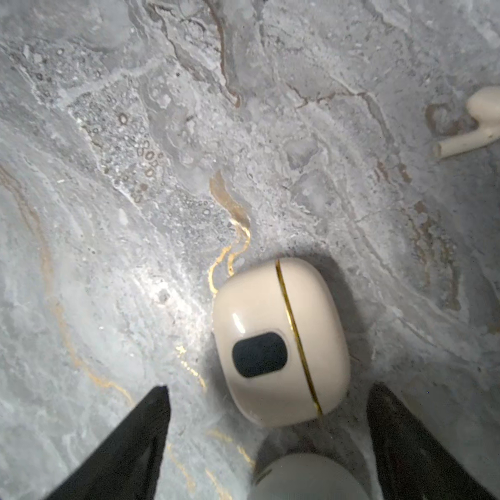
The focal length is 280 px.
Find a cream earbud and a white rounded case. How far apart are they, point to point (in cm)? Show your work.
Cream earbud: pixel (488, 120), depth ≈ 10.3 cm
White rounded case: pixel (306, 476), depth ≈ 9.7 cm
Gap across the image ≈ 13.7 cm
Depth gap = 10.3 − 9.7 = 0.6 cm
Straight-line distance = √(gap across the image² + depth gap²) = √(13.7² + 0.6²) = 13.7 cm
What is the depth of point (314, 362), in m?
0.092
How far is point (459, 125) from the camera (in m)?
0.111
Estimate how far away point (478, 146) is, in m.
0.109
